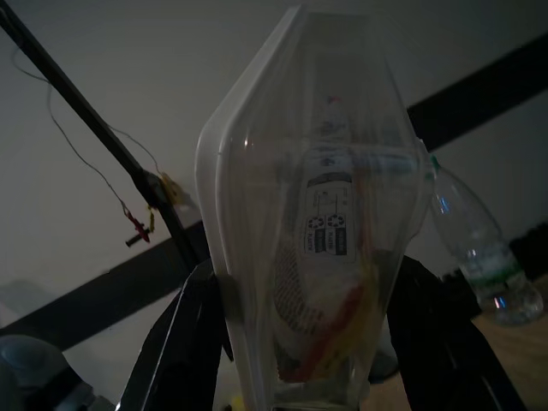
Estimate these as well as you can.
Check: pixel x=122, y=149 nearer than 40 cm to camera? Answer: No
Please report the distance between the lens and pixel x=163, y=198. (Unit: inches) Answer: Roughly 34.8 in
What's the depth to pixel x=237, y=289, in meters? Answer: Roughly 0.090 m
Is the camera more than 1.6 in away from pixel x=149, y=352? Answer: Yes
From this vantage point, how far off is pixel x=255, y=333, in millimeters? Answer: Roughly 99 mm
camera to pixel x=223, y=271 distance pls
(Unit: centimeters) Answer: Roughly 8.8 cm
